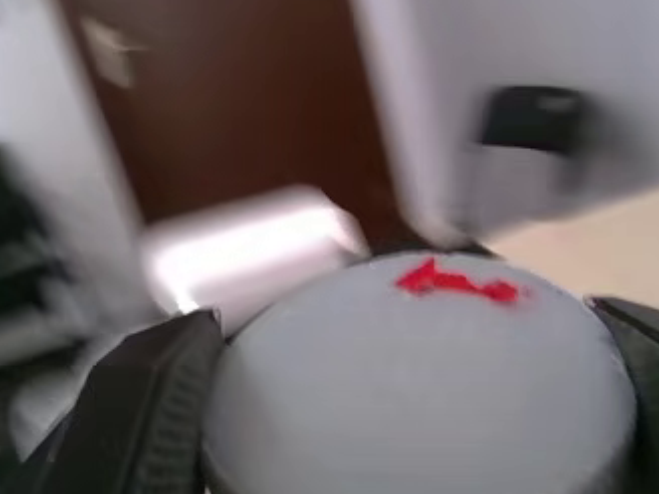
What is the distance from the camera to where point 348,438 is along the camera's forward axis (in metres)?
0.084

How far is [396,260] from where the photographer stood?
4.27 inches

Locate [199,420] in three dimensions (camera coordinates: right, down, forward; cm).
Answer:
(-1.4, 1.9, 8.7)

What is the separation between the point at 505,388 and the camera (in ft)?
0.285

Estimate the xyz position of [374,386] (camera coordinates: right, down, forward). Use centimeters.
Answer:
(0.5, 1.6, 9.0)

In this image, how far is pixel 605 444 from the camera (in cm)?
7.8

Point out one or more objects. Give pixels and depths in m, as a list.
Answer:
- lid [418,436]: 0.083 m

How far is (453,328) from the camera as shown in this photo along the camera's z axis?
0.315 feet

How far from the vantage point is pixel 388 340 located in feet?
0.314

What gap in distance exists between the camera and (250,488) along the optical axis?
8.0 centimetres

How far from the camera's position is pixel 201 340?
0.092 metres
